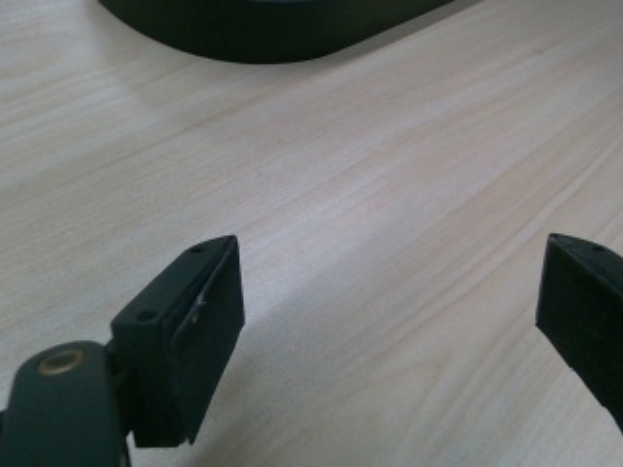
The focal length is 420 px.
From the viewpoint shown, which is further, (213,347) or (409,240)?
(409,240)

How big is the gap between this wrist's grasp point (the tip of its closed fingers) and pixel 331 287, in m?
0.035

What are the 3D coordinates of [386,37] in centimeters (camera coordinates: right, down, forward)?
(3.7, -9.5, 20.3)

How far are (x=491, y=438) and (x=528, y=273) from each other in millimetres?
63

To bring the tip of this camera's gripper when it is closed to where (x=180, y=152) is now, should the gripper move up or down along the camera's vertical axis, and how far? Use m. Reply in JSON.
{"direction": "up", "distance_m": 0.037}

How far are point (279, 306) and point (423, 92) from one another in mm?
120

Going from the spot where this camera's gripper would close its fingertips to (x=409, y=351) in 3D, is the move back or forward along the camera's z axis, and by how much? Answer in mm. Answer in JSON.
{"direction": "forward", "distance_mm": 25}

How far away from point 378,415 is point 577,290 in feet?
0.238

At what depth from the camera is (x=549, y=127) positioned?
0.194 meters

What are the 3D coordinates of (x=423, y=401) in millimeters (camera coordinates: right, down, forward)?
(35, 53, 130)

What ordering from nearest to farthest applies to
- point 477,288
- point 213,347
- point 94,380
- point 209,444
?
point 94,380
point 213,347
point 209,444
point 477,288

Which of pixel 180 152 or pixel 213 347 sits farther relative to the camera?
pixel 180 152

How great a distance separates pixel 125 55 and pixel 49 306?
101mm

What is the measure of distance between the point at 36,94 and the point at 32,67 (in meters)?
0.013

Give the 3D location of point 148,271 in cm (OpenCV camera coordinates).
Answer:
(-5.0, 1.2, 13.7)

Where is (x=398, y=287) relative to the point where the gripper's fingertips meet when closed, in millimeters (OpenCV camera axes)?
(10, 11, 34)

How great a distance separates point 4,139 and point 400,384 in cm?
15.3

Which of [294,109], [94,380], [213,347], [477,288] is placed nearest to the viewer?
[94,380]

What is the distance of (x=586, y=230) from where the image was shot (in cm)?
17.0

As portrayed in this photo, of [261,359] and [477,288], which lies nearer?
[261,359]

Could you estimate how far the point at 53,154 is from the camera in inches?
5.90

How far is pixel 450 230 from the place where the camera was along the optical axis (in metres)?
0.160

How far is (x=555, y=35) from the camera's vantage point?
22.8cm

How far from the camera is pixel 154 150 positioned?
0.157m

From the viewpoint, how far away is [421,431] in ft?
0.414

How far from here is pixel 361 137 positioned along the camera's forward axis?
0.174 metres

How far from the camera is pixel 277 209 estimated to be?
0.153 meters
